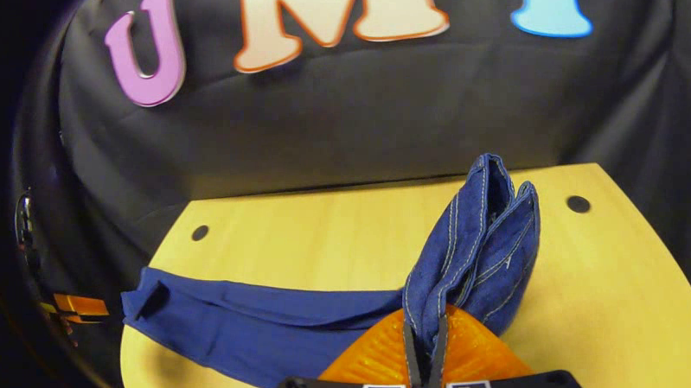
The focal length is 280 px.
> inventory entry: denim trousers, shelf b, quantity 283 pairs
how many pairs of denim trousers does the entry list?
283 pairs
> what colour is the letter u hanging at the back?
purple
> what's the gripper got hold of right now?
some blue denim fabric
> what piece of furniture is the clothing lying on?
a light wooden table
> Tell me the distance from the viewpoint to the spot @ (251,320). Answer in centimetres. Roughly is fine. Say it as you would aloud.
Thirty-nine centimetres
